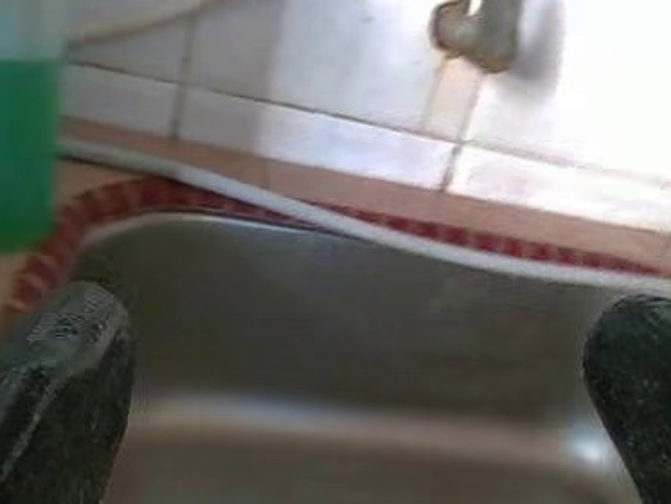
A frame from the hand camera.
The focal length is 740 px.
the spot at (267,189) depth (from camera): 438 mm.
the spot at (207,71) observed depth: 458 mm.
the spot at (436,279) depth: 443 mm.
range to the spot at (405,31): 466 mm.
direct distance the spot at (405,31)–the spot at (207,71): 128 mm.
